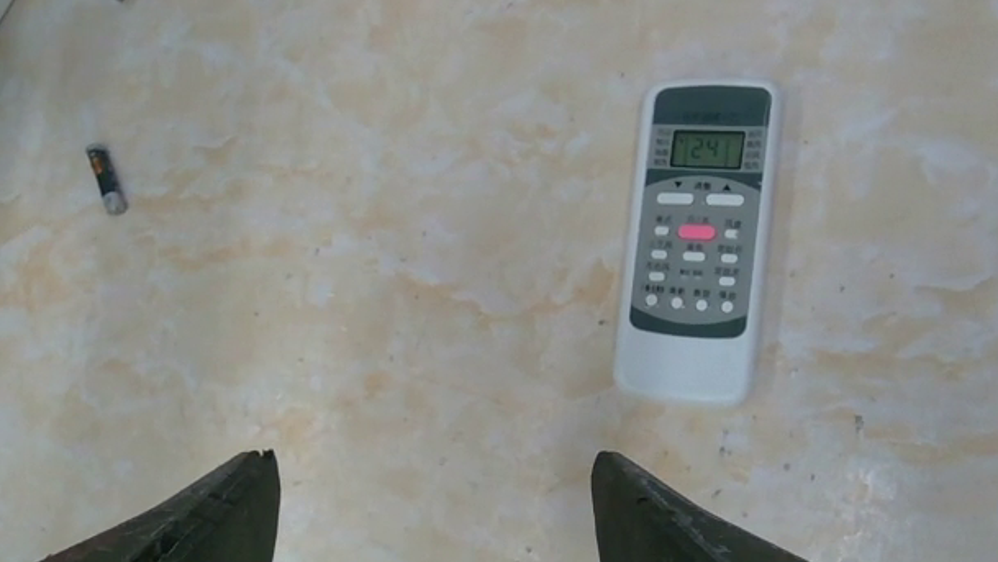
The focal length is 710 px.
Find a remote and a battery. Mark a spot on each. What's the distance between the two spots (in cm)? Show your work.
Remote: at (707, 154), depth ≈ 28.6 cm
Battery: at (99, 154), depth ≈ 39.4 cm
Offset in the image plane ≈ 30.2 cm
Depth offset = 39.4 − 28.6 = 10.8 cm
Total distance = √(offset in the image plane² + depth offset²) = √(30.2² + 10.8²) = 32.1 cm
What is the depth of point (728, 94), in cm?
28.5
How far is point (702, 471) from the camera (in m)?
0.29
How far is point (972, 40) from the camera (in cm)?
27.5
